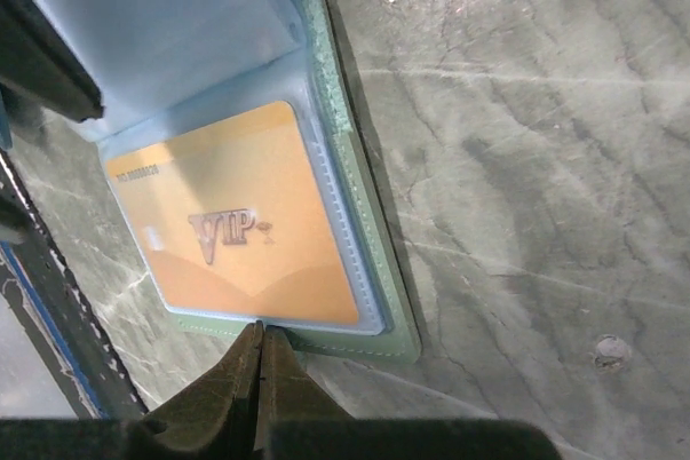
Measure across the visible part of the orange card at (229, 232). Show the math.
Actual span ≈ 5.4 cm
Edge pixels: (196, 130), (256, 316)
Apparent span = √((256 - 196)² + (316 - 130)²) = 195 px
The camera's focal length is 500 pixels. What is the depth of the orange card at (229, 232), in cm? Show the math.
Depth = focal length × actual span / apparent span = 500 × 5.4 / 195 = 13.8 cm
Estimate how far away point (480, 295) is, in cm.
10.4
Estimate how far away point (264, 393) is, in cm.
9.1
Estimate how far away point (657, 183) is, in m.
0.075
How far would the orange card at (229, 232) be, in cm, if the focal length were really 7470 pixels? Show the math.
Depth = focal length × actual span / apparent span = 7470 × 5.4 / 195 = 206.9 cm
